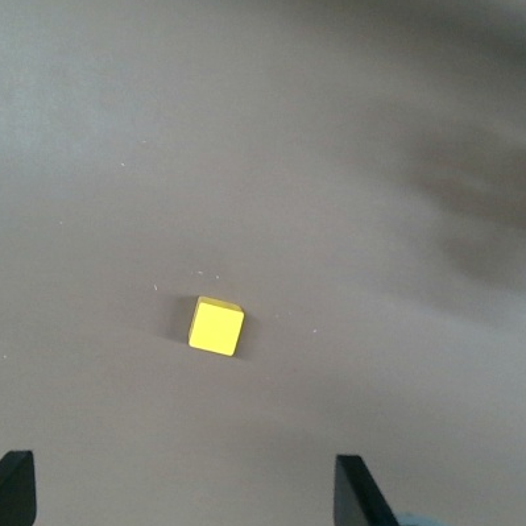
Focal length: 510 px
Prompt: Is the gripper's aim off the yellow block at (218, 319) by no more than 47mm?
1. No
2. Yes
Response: 2

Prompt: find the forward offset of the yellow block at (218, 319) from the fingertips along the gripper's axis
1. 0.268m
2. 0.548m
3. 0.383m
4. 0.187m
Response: 3

